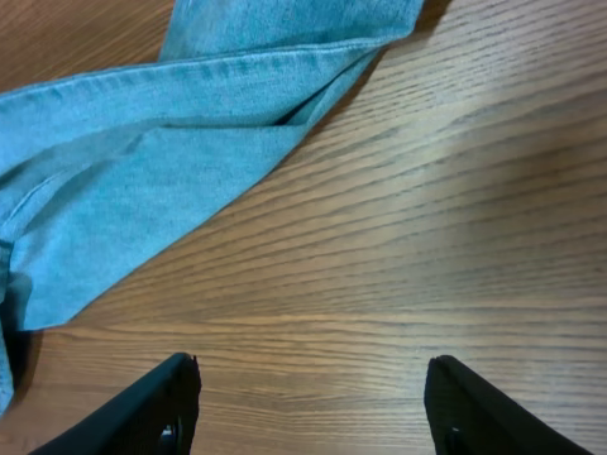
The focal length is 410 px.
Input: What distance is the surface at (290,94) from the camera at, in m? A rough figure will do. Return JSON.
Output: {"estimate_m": 0.25}
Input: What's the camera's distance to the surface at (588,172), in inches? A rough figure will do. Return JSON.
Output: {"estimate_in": 8}
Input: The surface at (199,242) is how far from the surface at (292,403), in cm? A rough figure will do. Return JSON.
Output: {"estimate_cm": 16}
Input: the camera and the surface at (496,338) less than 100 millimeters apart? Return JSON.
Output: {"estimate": false}
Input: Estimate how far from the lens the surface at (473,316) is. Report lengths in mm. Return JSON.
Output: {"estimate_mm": 262}
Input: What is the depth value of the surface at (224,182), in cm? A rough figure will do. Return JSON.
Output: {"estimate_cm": 30}
